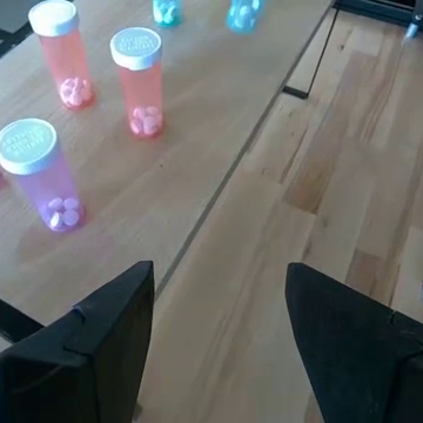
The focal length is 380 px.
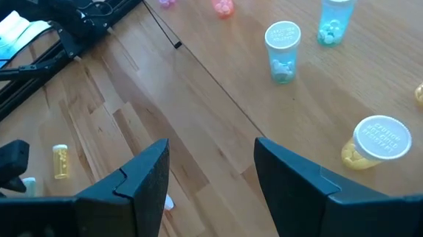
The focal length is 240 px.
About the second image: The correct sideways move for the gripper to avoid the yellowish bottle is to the left.
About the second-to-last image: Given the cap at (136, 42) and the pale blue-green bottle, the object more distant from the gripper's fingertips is the pale blue-green bottle.
